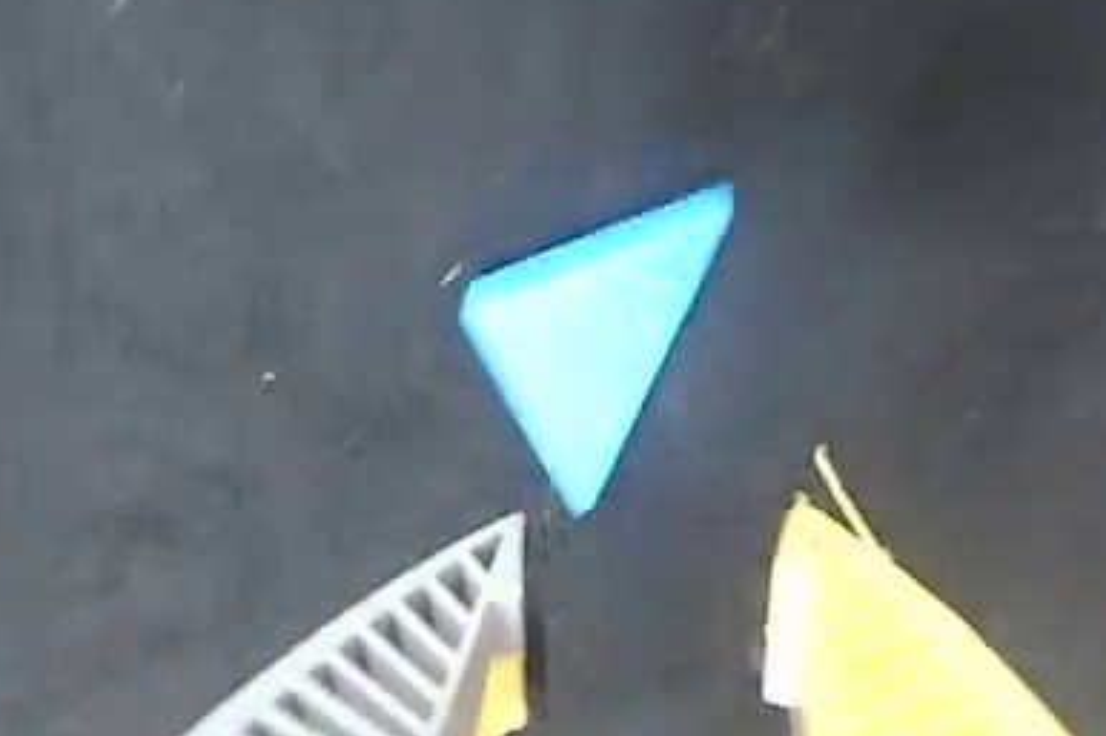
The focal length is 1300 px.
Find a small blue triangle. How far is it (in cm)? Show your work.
Location: (574, 327)
Opposite edges: (493, 272), (666, 356)
Apparent size = √((666 − 493)² + (356 − 272)²) = 192 px
Actual size ≈ 2.4 cm
Distance from the camera = focal length × actual size / apparent size = 1300 × 2.4 / 192 = 16.2 cm
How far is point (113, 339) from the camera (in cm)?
15.5
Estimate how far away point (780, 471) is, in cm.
17.5
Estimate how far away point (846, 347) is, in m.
0.165
